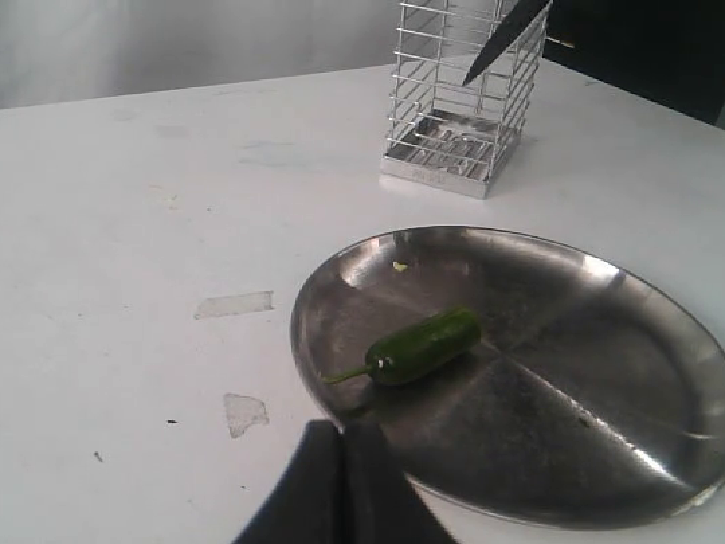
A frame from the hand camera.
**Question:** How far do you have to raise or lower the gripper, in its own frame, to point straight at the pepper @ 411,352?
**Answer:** 8.3 centimeters down

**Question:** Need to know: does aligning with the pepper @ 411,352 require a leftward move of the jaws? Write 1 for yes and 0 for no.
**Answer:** 0

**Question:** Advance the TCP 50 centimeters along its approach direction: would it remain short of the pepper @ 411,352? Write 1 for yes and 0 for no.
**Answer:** 0

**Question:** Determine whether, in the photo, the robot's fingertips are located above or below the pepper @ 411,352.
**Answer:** below

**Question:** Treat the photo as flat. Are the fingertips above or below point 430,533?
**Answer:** above

